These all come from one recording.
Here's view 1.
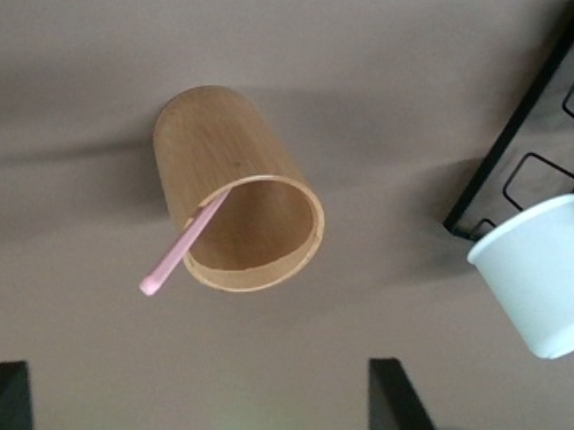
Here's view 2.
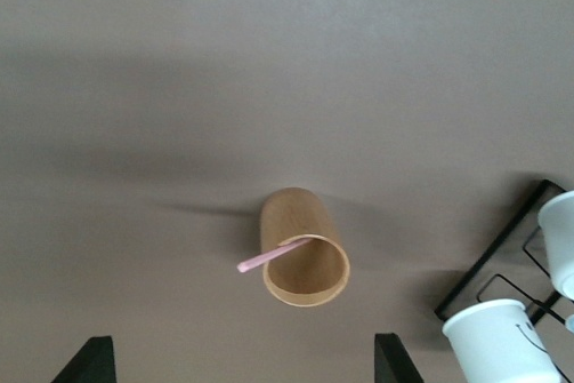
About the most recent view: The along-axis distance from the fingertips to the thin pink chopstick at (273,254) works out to 23 cm.
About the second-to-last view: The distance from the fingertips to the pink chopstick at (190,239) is 13 cm.
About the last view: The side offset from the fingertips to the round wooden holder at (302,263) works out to 4 cm to the right.
